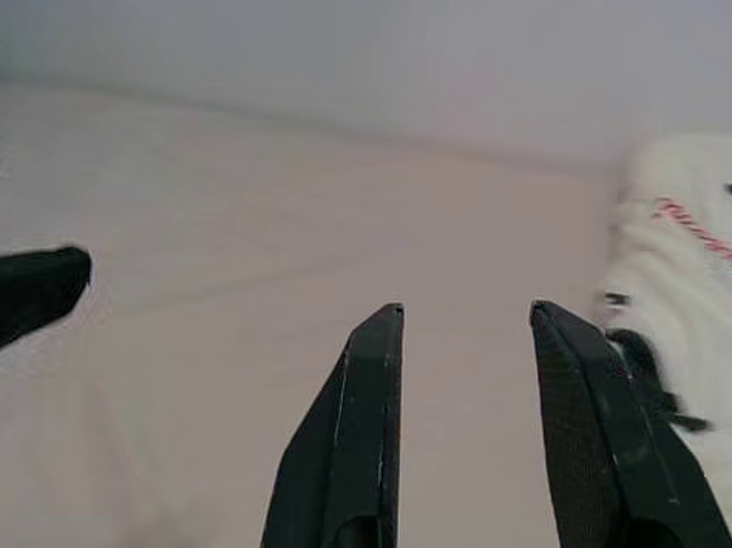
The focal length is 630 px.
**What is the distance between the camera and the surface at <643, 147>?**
30.5 in

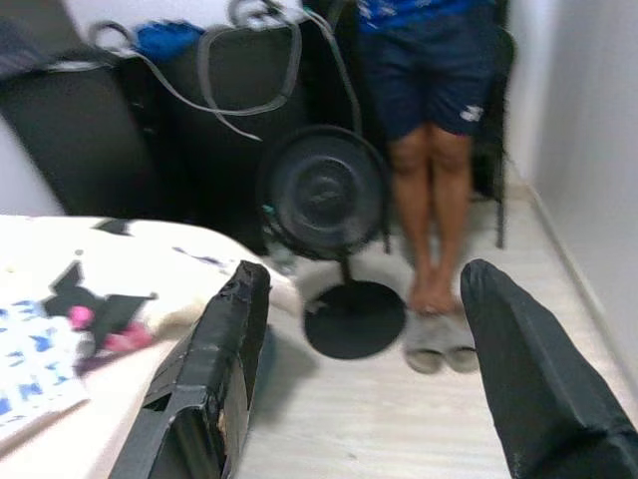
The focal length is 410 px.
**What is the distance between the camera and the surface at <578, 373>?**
2.7 in

